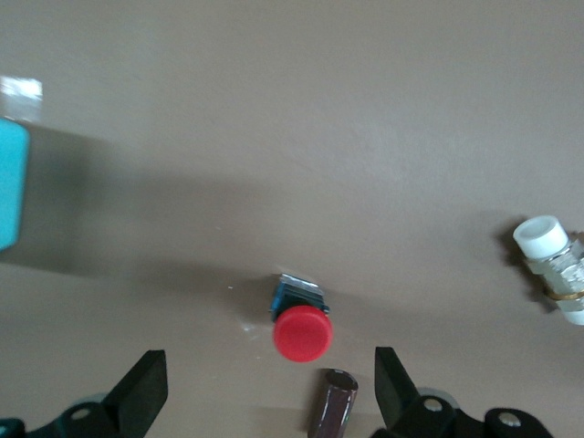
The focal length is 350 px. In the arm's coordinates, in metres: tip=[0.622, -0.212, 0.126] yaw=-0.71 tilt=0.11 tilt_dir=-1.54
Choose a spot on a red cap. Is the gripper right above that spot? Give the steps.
Red cap: pixel (301, 334)
Spot straight below the gripper: (270, 272)
Gap right in the picture ≈ 0.018 m
Gap up in the picture ≈ -0.018 m
Picture right, in the arm's axes = (cos(yaw), sin(yaw)) = (cos(-0.71), sin(-0.71)) = (0.758, -0.652)
Picture up, in the arm's axes = (-sin(yaw), cos(yaw)) = (0.652, 0.758)
Move = gap right * picture right + gap up * picture up = 0.018 * (0.758, -0.652) + (-0.018) * (0.652, 0.758) = (0.002, -0.025) m
New position = tip + move = (0.622, -0.212) + (0.002, -0.025) = (0.624, -0.237) m
Distance to move = sqrt(0.002^2 + (-0.025)^2) = 0.025 m
Lined up (within 0.02 m)? 0.025 >= 0.02, so no
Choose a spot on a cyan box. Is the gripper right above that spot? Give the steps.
Cyan box: pixel (8, 182)
Spot straight below the gripper: (270, 272)
Gap right in the picture ≈ -0.180 m
Gap up in the picture ≈ 0.080 m
Picture right, in the arm's axes = (cos(yaw), sin(yaw)) = (cos(-0.71), sin(-0.71)) = (0.758, -0.652)
Picture up, in the arm's axes = (-sin(yaw), cos(yaw)) = (0.652, 0.758)
Move = gap right * picture right + gap up * picture up = -0.180 * (0.758, -0.652) + 0.080 * (0.652, 0.758) = (-0.084, 0.178) m
New position = tip + move = (0.622, -0.212) + (-0.084, 0.178) = (0.538, -0.034) m
Distance to move = sqrt((-0.084)^2 + 0.178^2) = 0.197 m
Lined up (within 0.02 m)? 0.197 >= 0.02, so no
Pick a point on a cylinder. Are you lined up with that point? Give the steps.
Cylinder: pixel (332, 415)
Spot straight below the gripper: (270, 272)
Gap right in the picture ≈ 0.048 m
Gap up in the picture ≈ -0.123 m
Picture right, in the arm's axes = (cos(yaw), sin(yaw)) = (cos(-0.71), sin(-0.71)) = (0.758, -0.652)
Picture up, in the arm's axes = (-sin(yaw), cos(yaw)) = (0.652, 0.758)
Move = gap right * picture right + gap up * picture up = 0.048 * (0.758, -0.652) + (-0.123) * (0.652, 0.758) = (-0.044, -0.125) m
New position = tip + move = (0.622, -0.212) + (-0.044, -0.125) = (0.578, -0.337) m
Distance to move = sqrt((-0.044)^2 + (-0.125)^2) = 0.133 m
Lined up (within 0.02 m)? 0.133 >= 0.02, so no
